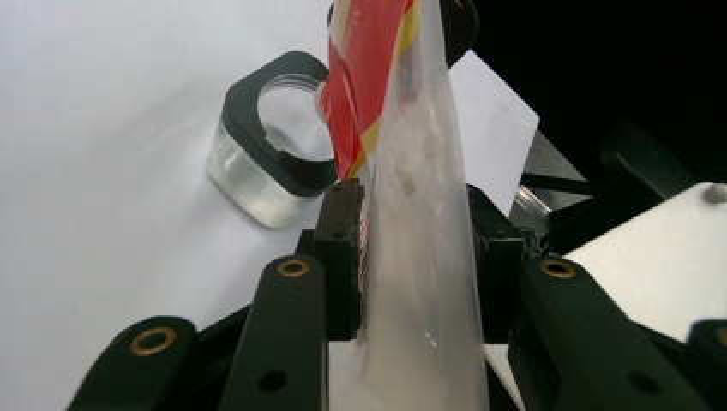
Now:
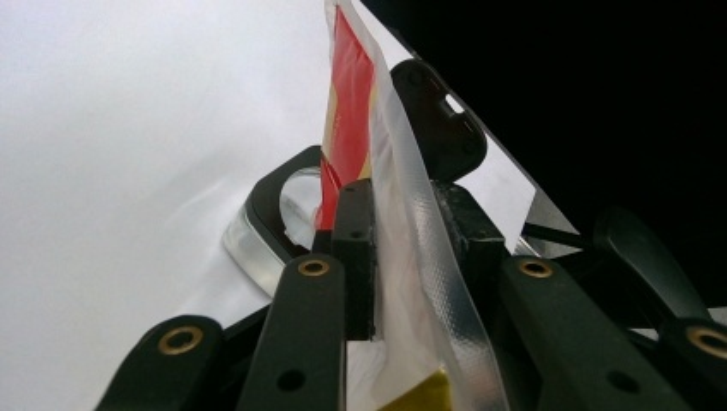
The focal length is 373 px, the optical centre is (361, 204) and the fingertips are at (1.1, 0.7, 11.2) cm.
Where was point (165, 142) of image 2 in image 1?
[136, 72]
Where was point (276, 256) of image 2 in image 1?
[261, 168]
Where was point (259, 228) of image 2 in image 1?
[240, 138]
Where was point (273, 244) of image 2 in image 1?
[255, 153]
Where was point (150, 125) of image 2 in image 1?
[118, 54]
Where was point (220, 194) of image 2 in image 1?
[200, 124]
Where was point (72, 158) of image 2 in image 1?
[34, 88]
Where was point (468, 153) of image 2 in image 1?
[457, 32]
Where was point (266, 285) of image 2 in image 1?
[259, 211]
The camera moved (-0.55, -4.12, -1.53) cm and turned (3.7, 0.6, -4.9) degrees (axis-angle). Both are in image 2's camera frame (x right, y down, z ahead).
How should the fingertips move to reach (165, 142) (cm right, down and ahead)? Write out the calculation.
In image 1: (136, 72)
Lens distortion: small
With the camera's turn undone = (136, 72) rotated by (-3.7, -0.6, 4.9) degrees = (147, 79)
Parallax in y = 79 - 142 = -63 px
Pixels from centre = 79 - 204 = -125 px
Depth = (focal length · move down - pixels from centre · move ahead) / parallax = (373 · (-4.12) - (-125) · (-1.53)) / (-63) = (-1536.76 - 191.25) / (-63) = -1728.01 / (-63) = 27.4 cm
Right of the camera ≈ -14.5 cm
Down from the camera ≈ -4.6 cm
From the fingertips = (right, down, depth) - fingertips = (-14.5, -4.6, 27.4) - (1.1, 0.7, 11.2) = (-15.6, -5.3, 16.2) cm
Between the fingers? no
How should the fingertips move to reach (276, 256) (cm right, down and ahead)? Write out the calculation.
In image 1: (261, 168)
Lens distortion: small
With the camera's turn undone = (261, 168) rotated by (-3.7, -0.6, 4.9) degrees = (260, 184)
Parallax in y = 184 - 256 = -72 px
Pixels from centre = 184 - 204 = -20 px
Depth = (focal length · move down - pixels from centre · move ahead) / parallax = (373 · (-4.12) - (-20) · (-1.53)) / (-72) = (-1536.76 - 30.6) / (-72) = -1567.36 / (-72) = 21.8 cm
Right of the camera = (x - centre x) · depth / focal length = (276 - 361) · 21.8 / 373 = -5.0 cm
Down from the camera = (y - centre y) · depth / focal length = (256 - 204) · 21.8 / 373 = 3.0 cm
From the fingertips = (right, down, depth) - fingertips = (-5.0, 3.0, 21.8) - (1.1, 0.7, 11.2) = (-6.1, 2.3, 10.6) cm
Between the fingers? no
